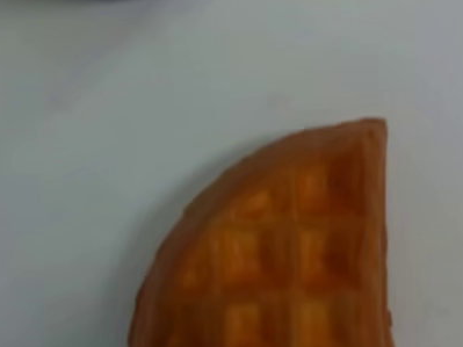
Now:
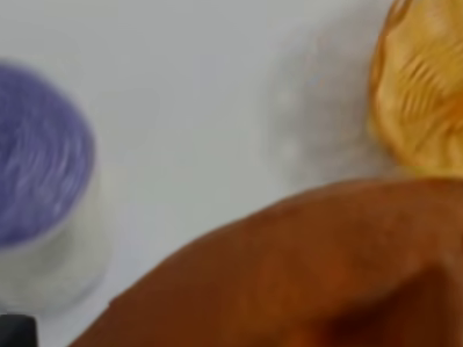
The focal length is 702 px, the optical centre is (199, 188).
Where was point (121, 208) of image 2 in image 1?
out of view
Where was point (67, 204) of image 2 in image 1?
out of view
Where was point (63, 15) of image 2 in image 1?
out of view
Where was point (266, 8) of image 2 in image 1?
out of view
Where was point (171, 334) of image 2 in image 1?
moved
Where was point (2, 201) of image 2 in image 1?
out of view
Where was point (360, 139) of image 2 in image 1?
out of view
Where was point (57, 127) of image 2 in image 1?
out of view
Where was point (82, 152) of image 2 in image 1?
out of view
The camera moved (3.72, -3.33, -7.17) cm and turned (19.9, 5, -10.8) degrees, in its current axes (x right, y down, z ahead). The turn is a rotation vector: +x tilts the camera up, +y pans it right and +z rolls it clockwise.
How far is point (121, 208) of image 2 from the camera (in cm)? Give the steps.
Same point in image 1: out of view, so can't triangulate
Depth by eye ≈ 32.1 cm
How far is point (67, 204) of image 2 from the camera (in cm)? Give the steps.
Same point in image 1: out of view, so can't triangulate
Depth by eye ≈ 21.2 cm
